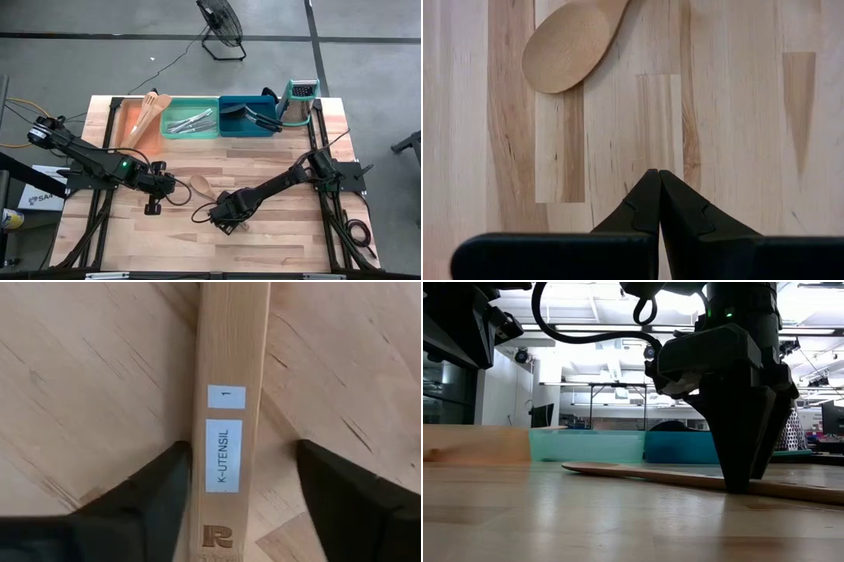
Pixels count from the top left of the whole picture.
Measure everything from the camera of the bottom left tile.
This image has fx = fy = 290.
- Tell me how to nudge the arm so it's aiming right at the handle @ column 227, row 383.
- 0.8 centimeters left, 3.0 centimeters up
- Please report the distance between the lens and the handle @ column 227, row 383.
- 8.7 centimeters
